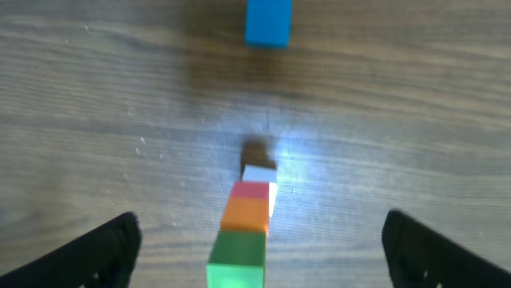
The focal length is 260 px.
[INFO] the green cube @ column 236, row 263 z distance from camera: 11.9 cm.
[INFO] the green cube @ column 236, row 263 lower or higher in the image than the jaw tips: Lower.
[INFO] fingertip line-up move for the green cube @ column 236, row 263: Left 0.8 cm / down 2.9 cm.
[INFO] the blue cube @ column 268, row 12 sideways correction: Right 0.6 cm.
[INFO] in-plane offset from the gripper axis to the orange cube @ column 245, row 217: Left 0.6 cm / down 3.0 cm.
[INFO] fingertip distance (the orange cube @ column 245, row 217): 4.8 cm.
